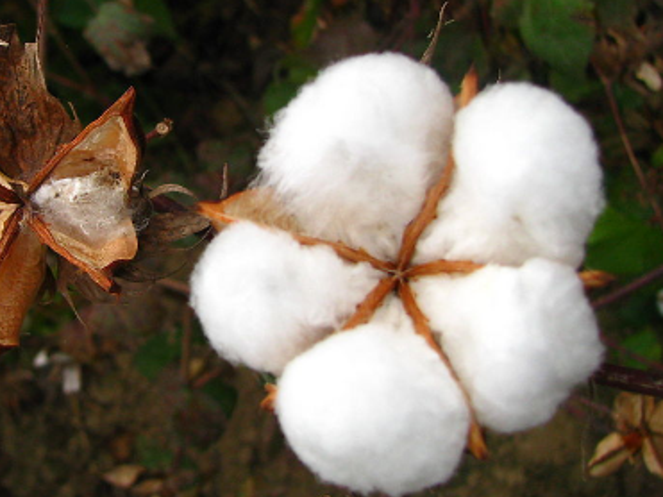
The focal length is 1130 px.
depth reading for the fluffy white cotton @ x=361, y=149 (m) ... 0.203
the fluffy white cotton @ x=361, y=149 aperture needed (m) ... 0.029
